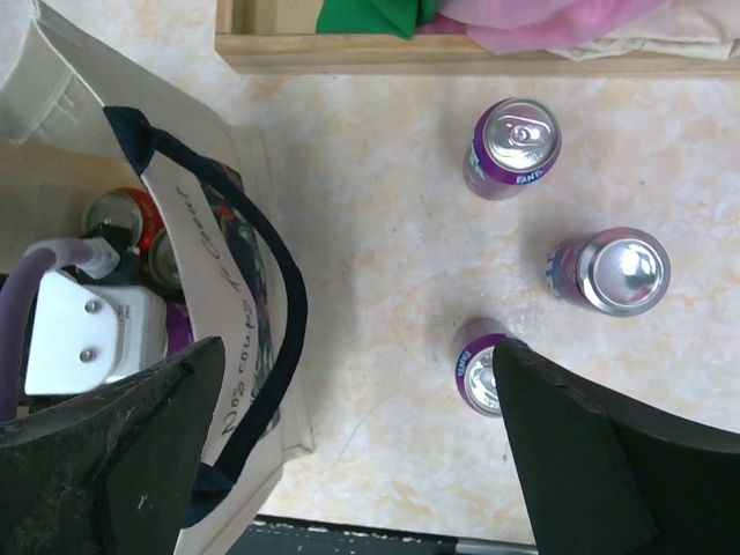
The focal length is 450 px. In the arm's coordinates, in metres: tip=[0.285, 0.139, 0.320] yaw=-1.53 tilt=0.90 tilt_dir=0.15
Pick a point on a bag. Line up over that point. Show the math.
Bag: pixel (78, 104)
Spot straight below the gripper: (404, 307)
Error right in the picture ~ -0.179 m
Error up in the picture ~ 0.123 m
Picture right, in the arm's axes = (cos(yaw), sin(yaw)) = (cos(-1.53), sin(-1.53)) = (0.041, -0.999)
Picture up, in the arm's axes = (-sin(yaw), cos(yaw)) = (0.999, 0.041)
Move = error right * picture right + error up * picture up = -0.179 * (0.041, -0.999) + 0.123 * (0.999, 0.041) = (0.116, 0.184) m
New position = tip + move = (0.285, 0.139) + (0.116, 0.184) = (0.401, 0.323) m
Length of the move = sqrt(0.116**2 + 0.184**2) = 0.218 m
Lined up to begin with (within 0.02 m)? 0.218 >= 0.02, so no
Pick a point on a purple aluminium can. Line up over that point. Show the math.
Purple aluminium can: pixel (515, 147)
Spot straight below the gripper: (404, 307)
Error right in the picture ~ 0.085 m
Error up in the picture ~ 0.121 m
Picture right, in the arm's axes = (cos(yaw), sin(yaw)) = (cos(-1.53), sin(-1.53)) = (0.041, -0.999)
Picture up, in the arm's axes = (-sin(yaw), cos(yaw)) = (0.999, 0.041)
Move = error right * picture right + error up * picture up = 0.085 * (0.041, -0.999) + 0.121 * (0.999, 0.041) = (0.124, -0.080) m
New position = tip + move = (0.285, 0.139) + (0.124, -0.080) = (0.409, 0.059) m
Length of the move = sqrt(0.124**2 + (-0.080)**2) = 0.148 m
Lined up to begin with (within 0.02 m)? 0.148 >= 0.02, so no
